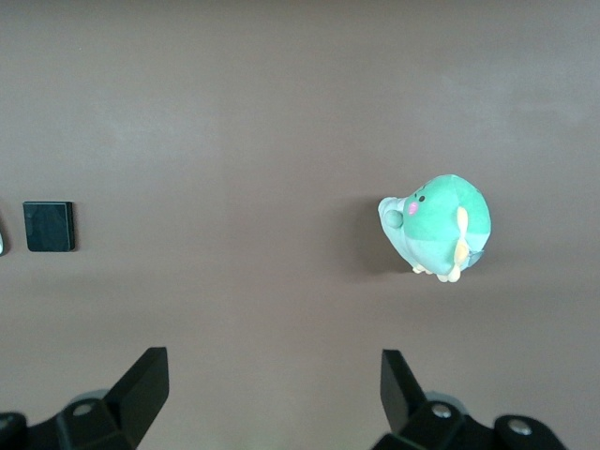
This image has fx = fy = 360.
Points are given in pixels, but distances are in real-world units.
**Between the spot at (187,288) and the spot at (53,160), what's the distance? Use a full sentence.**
The distance of the spot at (187,288) from the spot at (53,160) is about 30.8 cm.

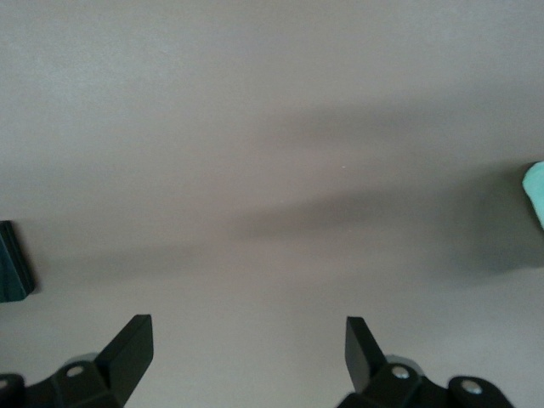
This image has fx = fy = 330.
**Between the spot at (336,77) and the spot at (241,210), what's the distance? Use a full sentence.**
The distance of the spot at (336,77) from the spot at (241,210) is about 15.3 cm.

